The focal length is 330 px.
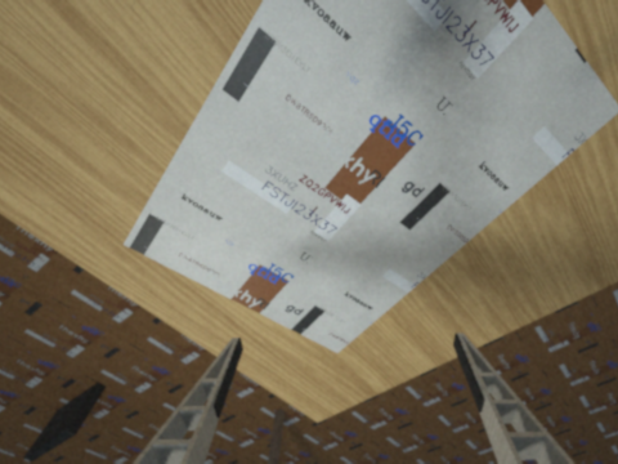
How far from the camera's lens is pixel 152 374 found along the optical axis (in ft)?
5.226

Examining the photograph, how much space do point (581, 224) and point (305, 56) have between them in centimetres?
24.0

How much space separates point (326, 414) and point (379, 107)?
1.119 ft

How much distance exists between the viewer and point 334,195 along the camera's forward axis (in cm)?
23.9

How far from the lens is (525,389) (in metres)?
1.549

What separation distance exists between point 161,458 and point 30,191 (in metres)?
0.225

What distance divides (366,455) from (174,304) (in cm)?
209.6

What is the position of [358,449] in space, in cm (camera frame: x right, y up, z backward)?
(29.7, -124.4, -188.9)

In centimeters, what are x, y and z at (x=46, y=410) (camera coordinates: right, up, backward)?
(-124.3, -85.8, -177.1)

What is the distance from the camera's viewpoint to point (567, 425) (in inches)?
67.05

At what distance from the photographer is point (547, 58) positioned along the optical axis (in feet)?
0.599

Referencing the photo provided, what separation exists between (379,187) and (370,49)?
87 mm

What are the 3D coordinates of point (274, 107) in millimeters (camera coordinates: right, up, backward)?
(-20, 78, -211)

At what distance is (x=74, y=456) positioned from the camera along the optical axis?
6.580ft

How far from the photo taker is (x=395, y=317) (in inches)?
11.80

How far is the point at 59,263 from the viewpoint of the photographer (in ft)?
4.202

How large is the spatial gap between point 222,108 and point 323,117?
0.063 metres

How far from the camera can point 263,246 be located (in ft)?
0.875
